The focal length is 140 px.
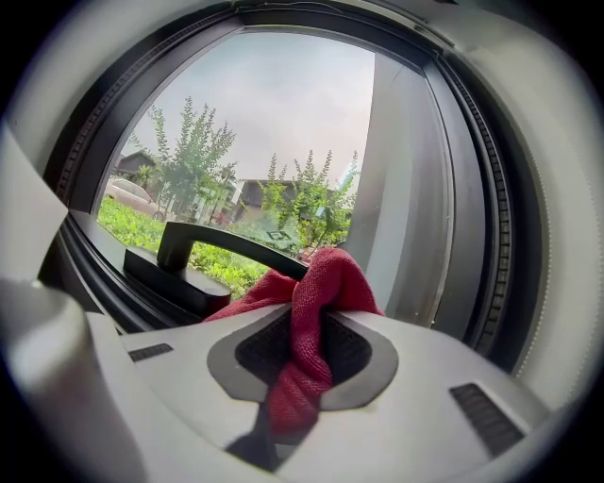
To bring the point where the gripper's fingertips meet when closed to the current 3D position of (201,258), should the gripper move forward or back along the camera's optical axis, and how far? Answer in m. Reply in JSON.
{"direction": "forward", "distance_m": 0.486}

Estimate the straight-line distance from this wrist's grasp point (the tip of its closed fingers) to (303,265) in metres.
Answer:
0.032

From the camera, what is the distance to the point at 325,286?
0.302 ft

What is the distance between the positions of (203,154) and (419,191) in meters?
3.488

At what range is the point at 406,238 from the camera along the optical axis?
277 mm

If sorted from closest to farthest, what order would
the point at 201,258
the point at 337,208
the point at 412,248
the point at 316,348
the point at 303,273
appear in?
1. the point at 316,348
2. the point at 303,273
3. the point at 412,248
4. the point at 201,258
5. the point at 337,208

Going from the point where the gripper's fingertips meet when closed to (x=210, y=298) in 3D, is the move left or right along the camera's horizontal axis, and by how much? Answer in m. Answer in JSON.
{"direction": "left", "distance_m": 0.061}

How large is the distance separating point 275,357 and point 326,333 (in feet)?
0.123

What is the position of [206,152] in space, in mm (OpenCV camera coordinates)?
(-2013, -1740, 2314)

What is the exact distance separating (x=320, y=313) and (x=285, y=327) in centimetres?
2.5

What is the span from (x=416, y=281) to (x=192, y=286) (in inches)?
12.10

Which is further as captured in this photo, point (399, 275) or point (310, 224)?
point (310, 224)

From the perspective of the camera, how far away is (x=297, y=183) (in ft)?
8.097

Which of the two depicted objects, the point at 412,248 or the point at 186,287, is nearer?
the point at 186,287

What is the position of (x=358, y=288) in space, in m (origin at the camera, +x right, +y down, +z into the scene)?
(0.038, 0.036, 0.094)

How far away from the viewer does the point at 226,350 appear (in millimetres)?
44

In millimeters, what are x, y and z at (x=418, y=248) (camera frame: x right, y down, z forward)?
(216, 21, 229)

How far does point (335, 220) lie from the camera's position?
93.30 inches

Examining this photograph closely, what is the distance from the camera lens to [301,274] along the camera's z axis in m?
0.109

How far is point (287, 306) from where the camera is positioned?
9.4 cm

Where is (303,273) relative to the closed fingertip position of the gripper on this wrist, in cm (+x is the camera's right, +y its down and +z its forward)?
(0.6, -2.5, 0.2)

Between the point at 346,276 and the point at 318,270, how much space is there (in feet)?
0.068

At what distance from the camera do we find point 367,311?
0.296 feet

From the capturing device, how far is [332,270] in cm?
9.5

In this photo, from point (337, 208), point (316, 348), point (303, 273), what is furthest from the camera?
point (337, 208)

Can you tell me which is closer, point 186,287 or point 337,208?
point 186,287

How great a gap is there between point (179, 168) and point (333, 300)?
11.426 feet
